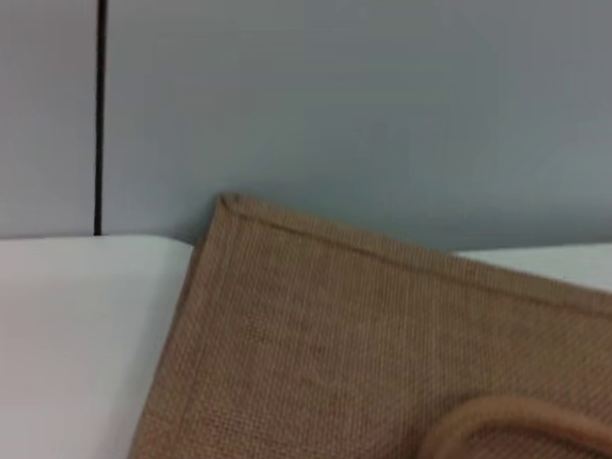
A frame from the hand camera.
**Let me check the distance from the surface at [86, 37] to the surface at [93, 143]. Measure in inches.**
2

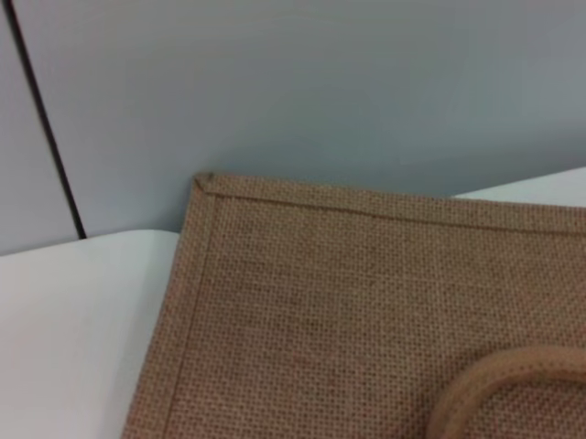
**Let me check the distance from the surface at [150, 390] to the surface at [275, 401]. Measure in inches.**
2

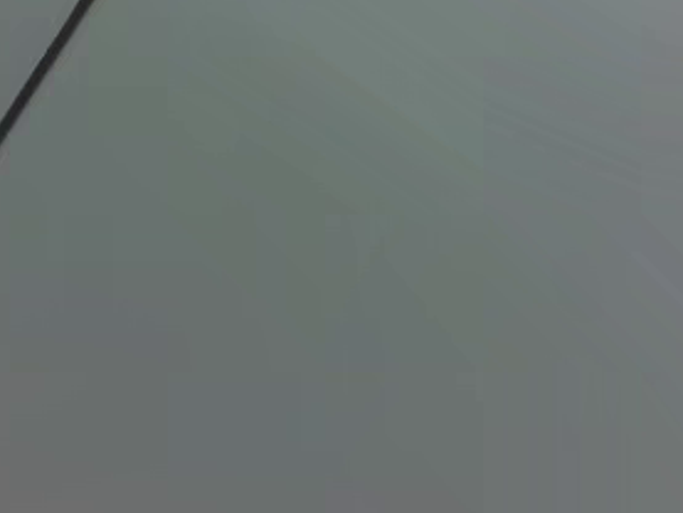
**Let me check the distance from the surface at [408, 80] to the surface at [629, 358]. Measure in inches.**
4

